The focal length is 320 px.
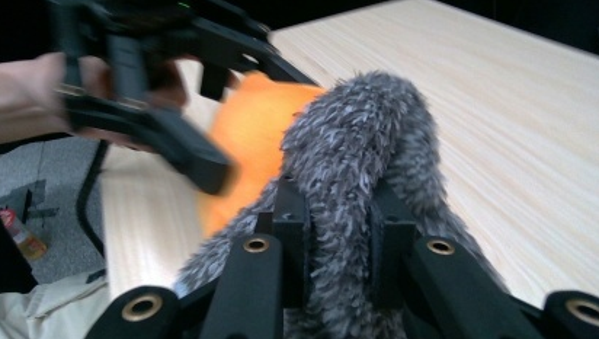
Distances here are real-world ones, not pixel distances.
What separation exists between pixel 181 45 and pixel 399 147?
0.15 m

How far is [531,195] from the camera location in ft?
0.85

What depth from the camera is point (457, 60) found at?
16.81 inches

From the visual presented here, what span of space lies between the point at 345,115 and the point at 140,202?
251 mm

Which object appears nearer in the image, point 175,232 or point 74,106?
point 74,106

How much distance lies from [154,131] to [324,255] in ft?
0.30

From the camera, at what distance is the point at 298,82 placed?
0.581ft

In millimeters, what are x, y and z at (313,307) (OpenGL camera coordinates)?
(3, -33, -75)

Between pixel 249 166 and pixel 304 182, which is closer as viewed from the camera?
pixel 304 182

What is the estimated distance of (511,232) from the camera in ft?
0.77

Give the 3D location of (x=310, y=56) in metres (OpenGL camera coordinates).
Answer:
(0.016, 0.166, -0.463)

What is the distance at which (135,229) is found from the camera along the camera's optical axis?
0.849ft

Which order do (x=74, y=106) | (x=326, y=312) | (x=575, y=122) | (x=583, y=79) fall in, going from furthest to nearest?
(x=583, y=79)
(x=575, y=122)
(x=74, y=106)
(x=326, y=312)

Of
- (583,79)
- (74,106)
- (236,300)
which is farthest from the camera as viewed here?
(583,79)

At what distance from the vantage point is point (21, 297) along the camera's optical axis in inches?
13.50

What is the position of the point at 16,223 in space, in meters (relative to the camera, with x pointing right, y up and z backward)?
(-0.892, -0.170, -0.984)

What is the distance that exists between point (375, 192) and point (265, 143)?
2.52 inches

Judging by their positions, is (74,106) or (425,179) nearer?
(425,179)

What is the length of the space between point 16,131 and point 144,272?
0.480ft

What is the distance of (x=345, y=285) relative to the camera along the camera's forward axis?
0.244 feet

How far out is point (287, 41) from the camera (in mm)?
505

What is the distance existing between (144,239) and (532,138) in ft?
1.20

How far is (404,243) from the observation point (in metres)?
0.07
